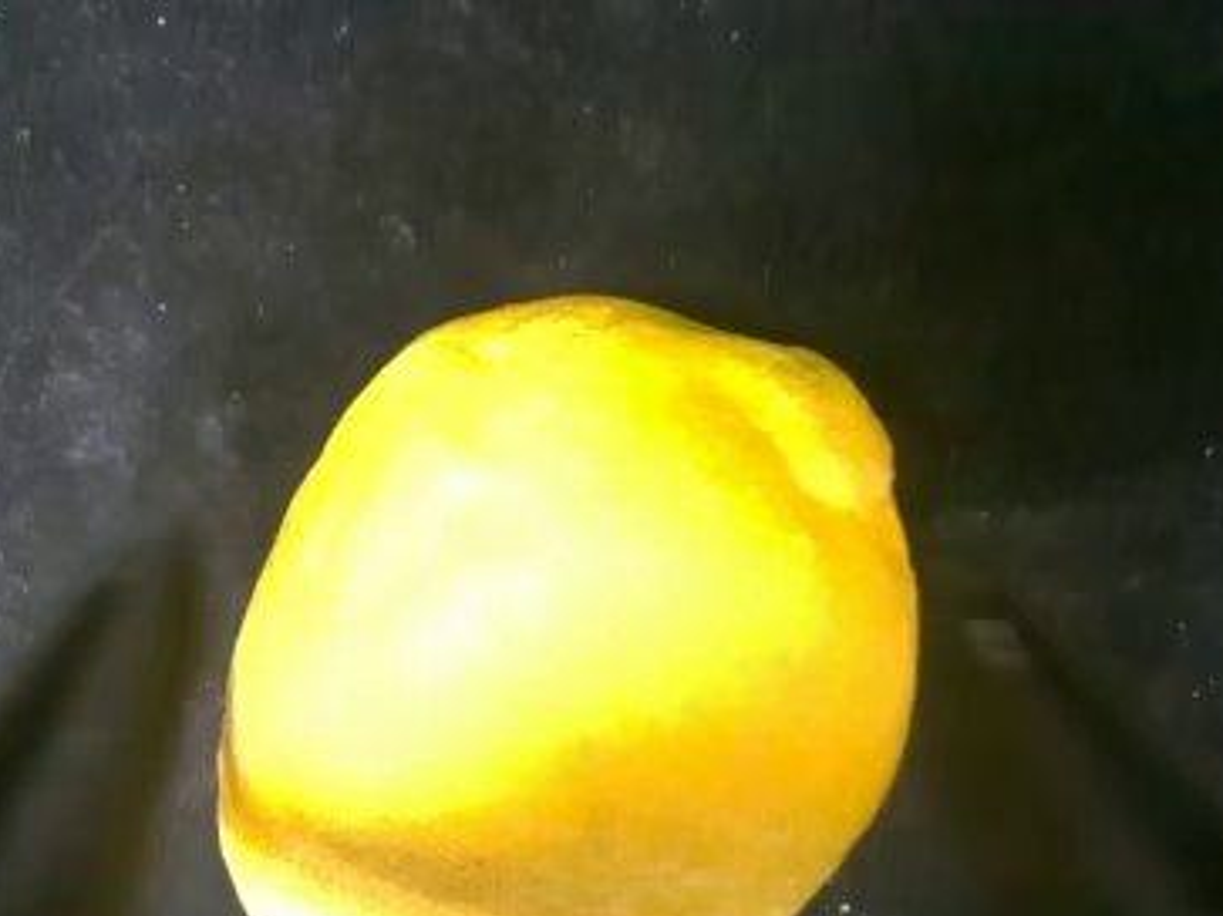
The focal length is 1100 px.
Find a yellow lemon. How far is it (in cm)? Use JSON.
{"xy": [574, 692], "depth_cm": 8.5}
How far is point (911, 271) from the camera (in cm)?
11.1
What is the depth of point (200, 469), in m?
0.132
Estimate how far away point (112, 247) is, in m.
0.115
